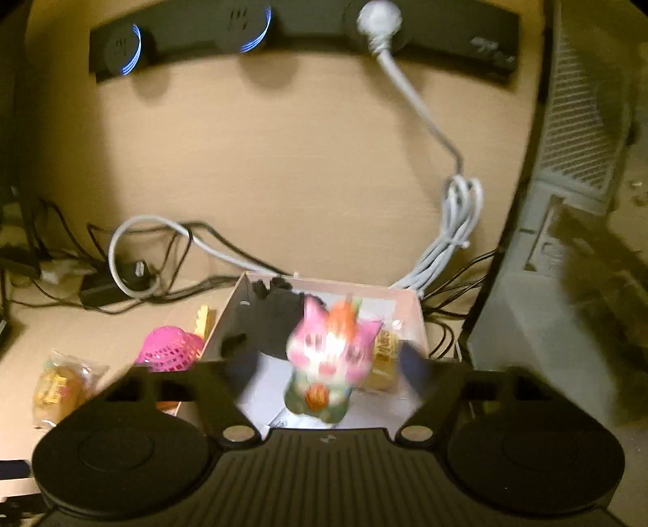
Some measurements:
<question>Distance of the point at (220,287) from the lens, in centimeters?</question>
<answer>39.7 cm.</answer>
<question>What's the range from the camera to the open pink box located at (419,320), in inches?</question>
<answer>11.0 in.</answer>
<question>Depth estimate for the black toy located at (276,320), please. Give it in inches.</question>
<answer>10.7 in.</answer>
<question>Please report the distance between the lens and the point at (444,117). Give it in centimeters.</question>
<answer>25.5 cm.</answer>
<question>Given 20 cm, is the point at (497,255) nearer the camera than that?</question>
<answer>No.</answer>
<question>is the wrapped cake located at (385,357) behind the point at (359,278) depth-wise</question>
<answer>No.</answer>
